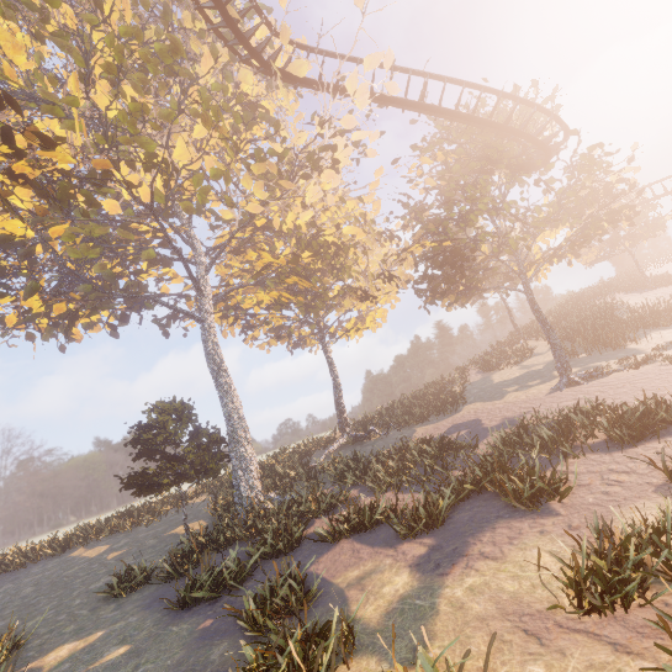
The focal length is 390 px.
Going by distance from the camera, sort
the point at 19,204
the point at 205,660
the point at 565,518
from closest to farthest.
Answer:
the point at 205,660
the point at 565,518
the point at 19,204

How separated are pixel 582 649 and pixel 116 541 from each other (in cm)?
2330

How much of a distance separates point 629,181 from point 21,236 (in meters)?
32.9

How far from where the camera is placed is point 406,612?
7.98 metres

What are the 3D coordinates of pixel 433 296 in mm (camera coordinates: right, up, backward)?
(7212, 2920, -28556)

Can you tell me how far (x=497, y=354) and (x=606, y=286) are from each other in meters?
18.3

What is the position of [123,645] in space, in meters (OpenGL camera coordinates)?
(-5.67, -8.32, -11.05)

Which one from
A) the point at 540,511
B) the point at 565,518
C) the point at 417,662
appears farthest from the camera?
the point at 540,511

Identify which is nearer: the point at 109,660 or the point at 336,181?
the point at 109,660

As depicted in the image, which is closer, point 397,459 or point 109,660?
point 109,660

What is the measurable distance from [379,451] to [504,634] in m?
15.2

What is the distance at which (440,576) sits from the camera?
880cm

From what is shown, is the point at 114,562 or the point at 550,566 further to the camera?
the point at 114,562

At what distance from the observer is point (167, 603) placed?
39.9 ft

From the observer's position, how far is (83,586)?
17.0 m

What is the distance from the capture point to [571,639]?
6.03 meters

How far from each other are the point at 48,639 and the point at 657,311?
40.7 meters

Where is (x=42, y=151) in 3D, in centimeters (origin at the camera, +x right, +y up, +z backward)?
(-1143, 726, -1600)

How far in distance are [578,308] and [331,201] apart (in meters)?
31.9

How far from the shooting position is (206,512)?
22.6 meters

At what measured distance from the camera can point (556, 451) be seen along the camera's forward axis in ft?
45.1

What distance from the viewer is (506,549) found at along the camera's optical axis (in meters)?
9.02

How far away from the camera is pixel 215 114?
16.7 metres
